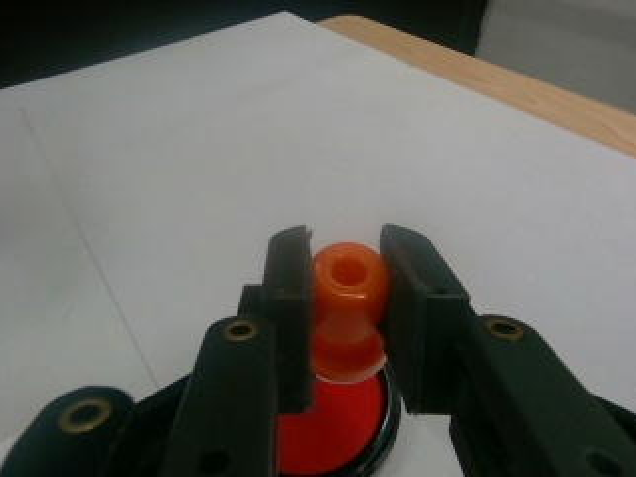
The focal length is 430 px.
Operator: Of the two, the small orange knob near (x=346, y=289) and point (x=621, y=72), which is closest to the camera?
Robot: the small orange knob near (x=346, y=289)
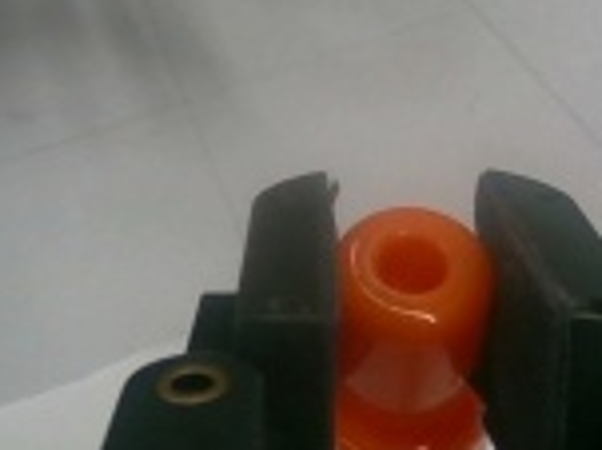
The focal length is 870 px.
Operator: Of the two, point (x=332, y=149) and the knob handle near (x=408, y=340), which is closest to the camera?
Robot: the knob handle near (x=408, y=340)
